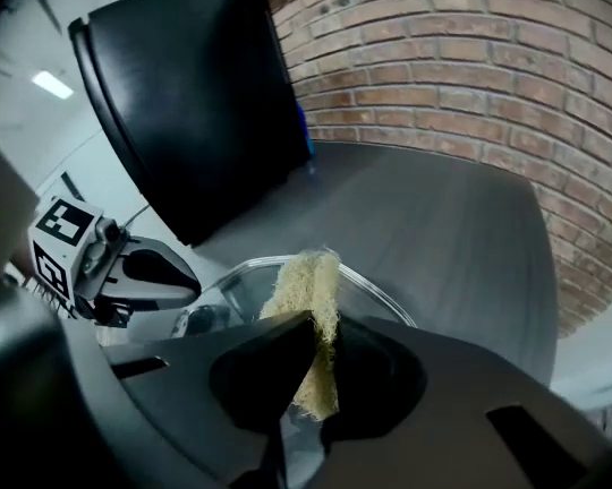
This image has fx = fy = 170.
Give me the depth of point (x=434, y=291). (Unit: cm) 15.7
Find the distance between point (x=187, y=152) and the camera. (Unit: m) 0.251
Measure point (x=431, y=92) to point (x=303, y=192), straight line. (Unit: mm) 405
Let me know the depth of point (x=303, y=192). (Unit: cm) 36.3
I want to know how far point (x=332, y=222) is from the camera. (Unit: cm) 27.5
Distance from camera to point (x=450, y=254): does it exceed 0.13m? Yes
